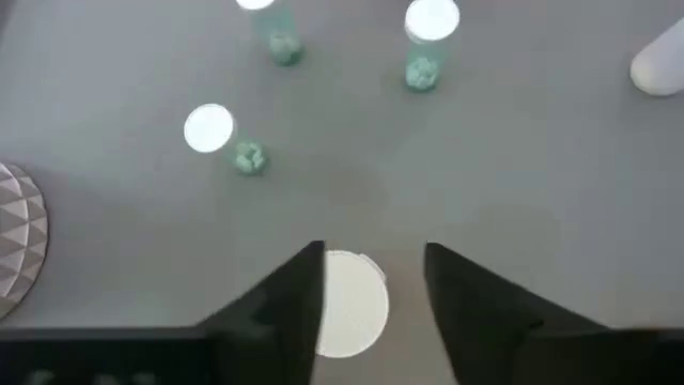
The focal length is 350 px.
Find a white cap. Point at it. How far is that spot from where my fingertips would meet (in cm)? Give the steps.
Where the fingertips would meet: at (377, 256), depth ≈ 11.0 cm
White cap: at (425, 25), depth ≈ 16.8 cm
Ahead = object depth − fingertip depth = 16.8 − 11.0 = 5.8 cm
Right of the fingertips ≈ 2.9 cm
Down from the fingertips ≈ -10.2 cm
Total distance = √(ahead² + right² + down²) = √(5.8² + 2.9² + (-10.2)²) = 12.1 cm
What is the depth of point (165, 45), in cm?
25.2
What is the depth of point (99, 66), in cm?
25.6
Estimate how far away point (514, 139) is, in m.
0.21
